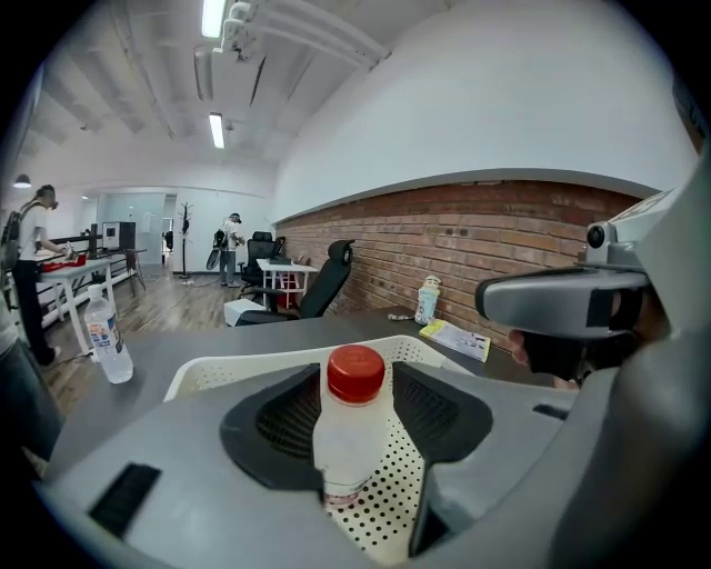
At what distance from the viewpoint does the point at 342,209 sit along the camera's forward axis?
1473mm

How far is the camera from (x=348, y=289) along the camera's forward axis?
1400mm

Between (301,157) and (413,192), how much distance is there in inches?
88.88

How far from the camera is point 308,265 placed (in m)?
2.129

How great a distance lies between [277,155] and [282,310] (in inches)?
150.82

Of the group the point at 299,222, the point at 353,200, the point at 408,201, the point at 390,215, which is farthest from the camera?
the point at 299,222

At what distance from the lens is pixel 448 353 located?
0.504 metres

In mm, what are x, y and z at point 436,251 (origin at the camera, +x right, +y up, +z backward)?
(401, 157, -794)

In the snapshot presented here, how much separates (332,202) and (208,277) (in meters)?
3.861

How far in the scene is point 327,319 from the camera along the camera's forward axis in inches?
25.76

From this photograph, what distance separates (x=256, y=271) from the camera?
8.086ft

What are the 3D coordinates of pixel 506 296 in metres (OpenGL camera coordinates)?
(0.081, -0.007, -0.073)

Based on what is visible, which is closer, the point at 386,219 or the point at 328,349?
the point at 328,349

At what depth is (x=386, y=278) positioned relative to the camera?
1068mm

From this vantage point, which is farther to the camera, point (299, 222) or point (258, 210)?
point (258, 210)

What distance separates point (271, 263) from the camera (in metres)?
1.807

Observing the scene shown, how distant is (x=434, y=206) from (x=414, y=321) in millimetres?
596
